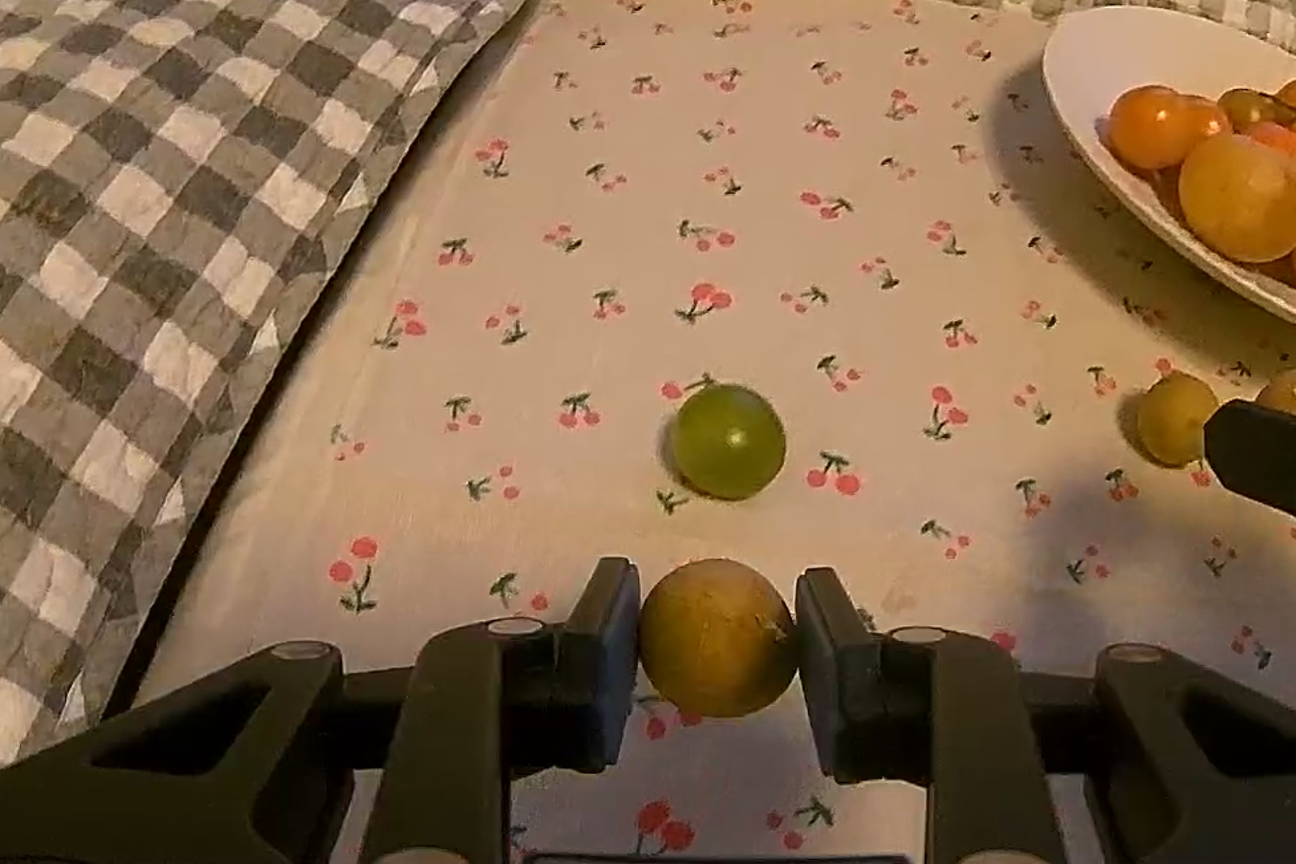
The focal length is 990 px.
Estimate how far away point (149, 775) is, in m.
0.065
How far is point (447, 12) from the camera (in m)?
0.304
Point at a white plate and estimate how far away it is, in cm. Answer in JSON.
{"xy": [1101, 53], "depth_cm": 37.0}
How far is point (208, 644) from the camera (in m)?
0.193
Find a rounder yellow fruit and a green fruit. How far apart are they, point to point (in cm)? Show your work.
Rounder yellow fruit: pixel (718, 628), depth ≈ 14.2 cm
Green fruit: pixel (726, 432), depth ≈ 23.2 cm
Difference in the image plane ≈ 2.3 cm
Depth difference = 23.2 − 14.2 = 9.0 cm
Total distance = √(difference in the image plane² + depth difference²) = √(2.3² + 9.0²) = 9.3 cm
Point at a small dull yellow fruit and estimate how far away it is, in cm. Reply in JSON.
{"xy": [1175, 406], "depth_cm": 26.1}
